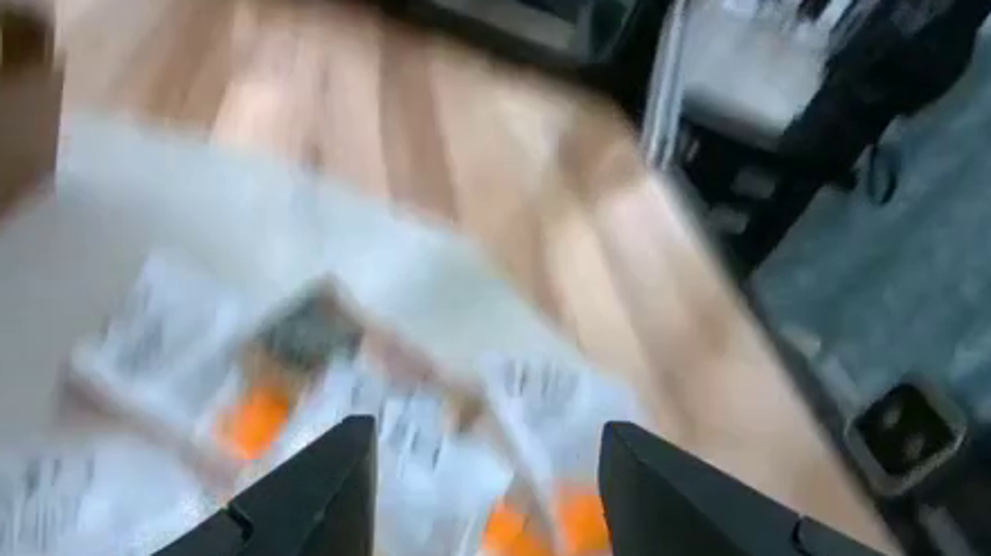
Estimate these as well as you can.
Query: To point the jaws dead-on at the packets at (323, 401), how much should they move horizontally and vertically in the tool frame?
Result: Left 4.7 centimeters, then down 4.6 centimeters
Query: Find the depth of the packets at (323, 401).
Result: 23.4 centimeters
